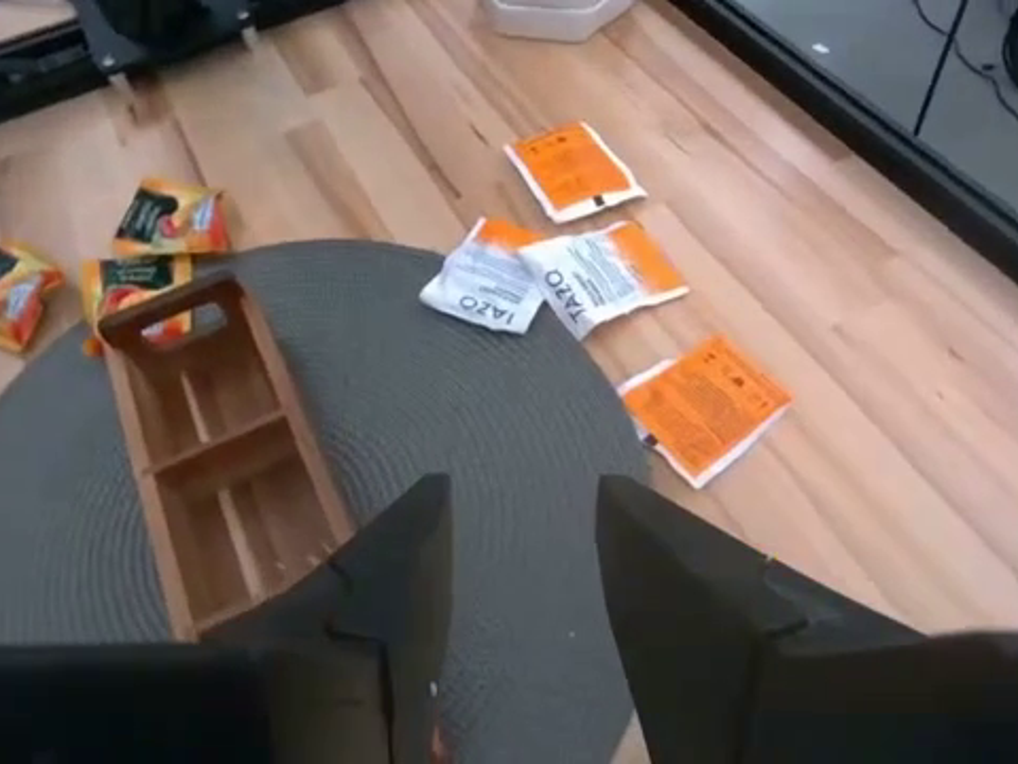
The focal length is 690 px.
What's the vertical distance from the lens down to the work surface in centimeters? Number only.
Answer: 32.0
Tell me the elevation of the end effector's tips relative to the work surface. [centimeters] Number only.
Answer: 21.6
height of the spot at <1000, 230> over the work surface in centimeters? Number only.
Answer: 1.8
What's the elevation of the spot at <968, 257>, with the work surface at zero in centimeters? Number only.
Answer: 0.0
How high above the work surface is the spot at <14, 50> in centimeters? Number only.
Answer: 2.2
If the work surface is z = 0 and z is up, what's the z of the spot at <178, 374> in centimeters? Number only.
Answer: 1.6
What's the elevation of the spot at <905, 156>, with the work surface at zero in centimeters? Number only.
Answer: 1.7
